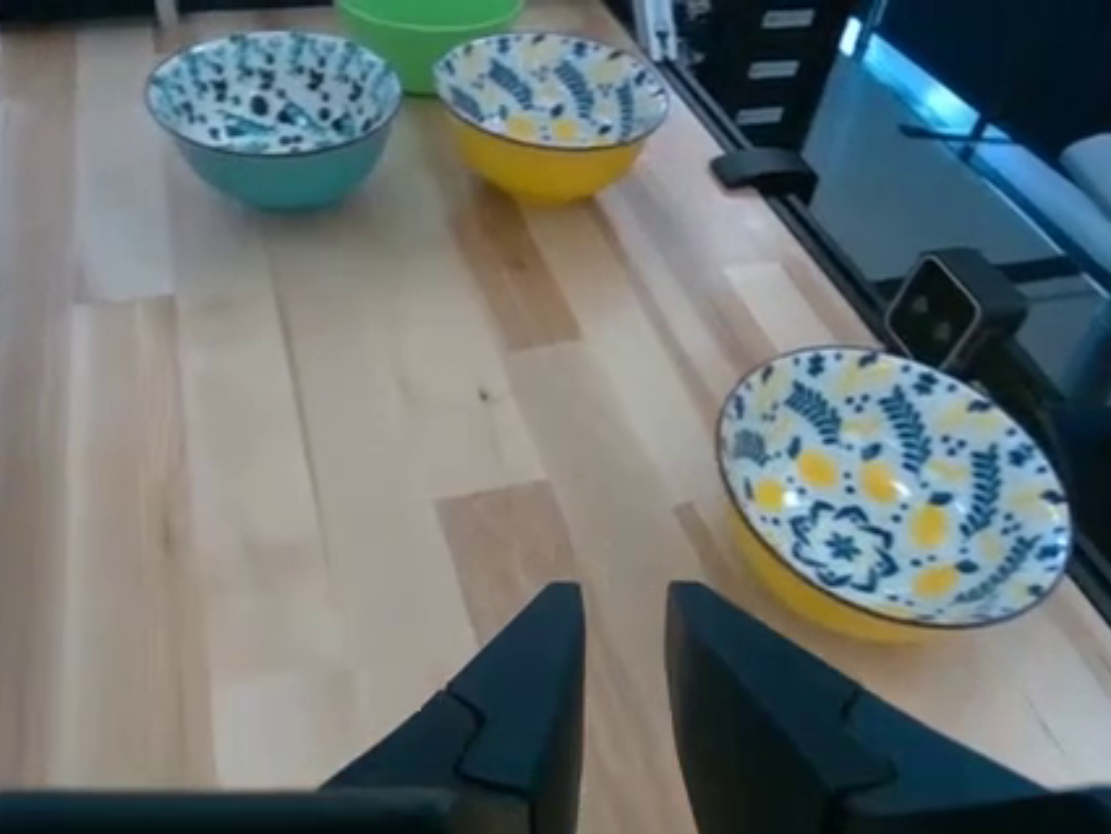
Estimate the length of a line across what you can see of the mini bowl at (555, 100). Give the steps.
Physical size ≈ 11.3 cm
Opposite edges: (453, 116), (665, 116)
Size in pixels = 665 − 453 = 212 px
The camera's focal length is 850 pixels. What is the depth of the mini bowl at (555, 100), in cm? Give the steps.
Distance from the camera = focal length × physical size ÷ size in pixels = 850 × 11.3 ÷ 212 = 45.3 cm
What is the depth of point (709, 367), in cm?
39.0
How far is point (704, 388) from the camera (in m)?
0.382
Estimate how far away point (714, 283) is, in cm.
43.0
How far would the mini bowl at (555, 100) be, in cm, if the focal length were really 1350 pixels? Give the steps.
Distance from the camera = focal length × physical size ÷ size in pixels = 1350 × 11.3 ÷ 212 = 72.0 cm
